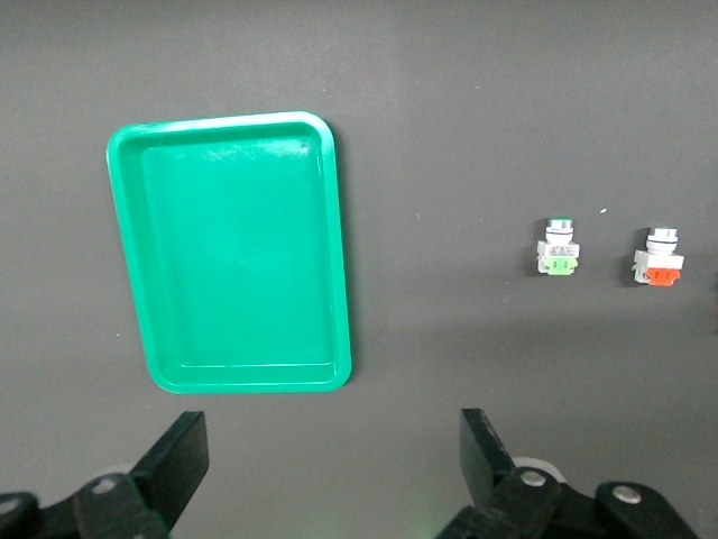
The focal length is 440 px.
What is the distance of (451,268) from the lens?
20.47 inches

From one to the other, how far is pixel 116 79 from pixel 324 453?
21.10 inches

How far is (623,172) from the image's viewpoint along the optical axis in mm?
478

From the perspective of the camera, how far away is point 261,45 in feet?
1.564

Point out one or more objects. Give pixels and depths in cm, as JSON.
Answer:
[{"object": "green tray", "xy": [334, 227], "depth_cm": 49.0}, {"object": "white green-topped button", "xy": [558, 250], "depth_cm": 47.6}, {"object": "white orange-topped button", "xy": [661, 258], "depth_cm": 46.9}]

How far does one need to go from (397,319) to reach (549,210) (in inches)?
8.58

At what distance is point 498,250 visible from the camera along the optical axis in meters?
0.511

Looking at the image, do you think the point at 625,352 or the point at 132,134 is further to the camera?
the point at 625,352

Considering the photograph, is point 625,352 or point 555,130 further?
point 625,352

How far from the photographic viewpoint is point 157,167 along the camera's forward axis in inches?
20.40

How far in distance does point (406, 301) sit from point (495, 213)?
14.7 cm

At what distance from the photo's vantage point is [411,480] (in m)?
0.597

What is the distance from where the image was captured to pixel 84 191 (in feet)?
1.753

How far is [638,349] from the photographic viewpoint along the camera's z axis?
52.5 centimetres

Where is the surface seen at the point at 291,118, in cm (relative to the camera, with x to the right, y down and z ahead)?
(-7.7, -16.8, 46.7)

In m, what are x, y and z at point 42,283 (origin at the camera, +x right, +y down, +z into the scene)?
(-0.425, 0.012, 0.571)

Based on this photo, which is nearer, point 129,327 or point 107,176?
point 107,176

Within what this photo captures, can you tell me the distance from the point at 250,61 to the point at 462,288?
0.356m
